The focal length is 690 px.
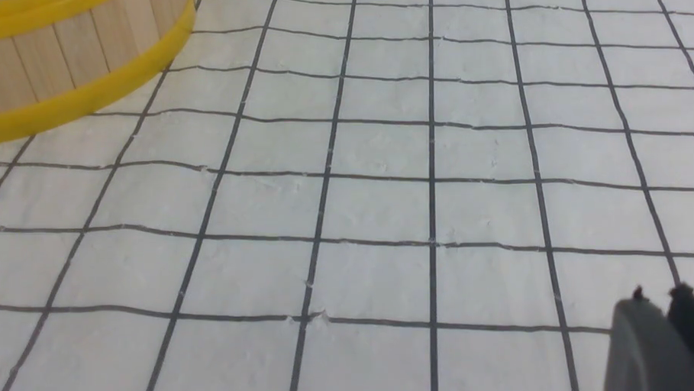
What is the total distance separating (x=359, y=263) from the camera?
0.282 m

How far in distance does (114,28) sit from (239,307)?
166mm

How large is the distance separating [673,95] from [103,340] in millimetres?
298

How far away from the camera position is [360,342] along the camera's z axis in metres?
0.255

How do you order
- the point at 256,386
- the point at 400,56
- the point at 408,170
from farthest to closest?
the point at 400,56
the point at 408,170
the point at 256,386

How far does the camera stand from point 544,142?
0.333 metres

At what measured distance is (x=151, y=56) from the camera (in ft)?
1.244

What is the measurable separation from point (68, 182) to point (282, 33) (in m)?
0.152

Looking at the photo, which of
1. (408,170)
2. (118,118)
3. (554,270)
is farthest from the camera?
(118,118)

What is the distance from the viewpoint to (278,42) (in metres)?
0.403

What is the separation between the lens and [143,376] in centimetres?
24.9

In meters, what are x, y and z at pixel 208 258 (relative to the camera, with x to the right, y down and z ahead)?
(-0.056, 0.026, 0.287)

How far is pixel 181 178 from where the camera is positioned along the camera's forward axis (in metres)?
0.322

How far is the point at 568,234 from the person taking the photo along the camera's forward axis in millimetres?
289

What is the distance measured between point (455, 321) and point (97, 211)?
16.2 centimetres

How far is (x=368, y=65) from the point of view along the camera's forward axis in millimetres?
386

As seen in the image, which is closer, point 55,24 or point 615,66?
point 55,24

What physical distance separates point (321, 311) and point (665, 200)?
161 mm

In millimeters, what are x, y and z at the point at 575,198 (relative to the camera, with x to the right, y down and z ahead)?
(102, 2, 304)

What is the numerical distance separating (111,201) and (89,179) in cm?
2.0

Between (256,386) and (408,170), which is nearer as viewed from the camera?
(256,386)

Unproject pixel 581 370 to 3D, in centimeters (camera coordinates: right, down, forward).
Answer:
(8.3, 6.2, 24.2)

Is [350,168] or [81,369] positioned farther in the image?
[350,168]
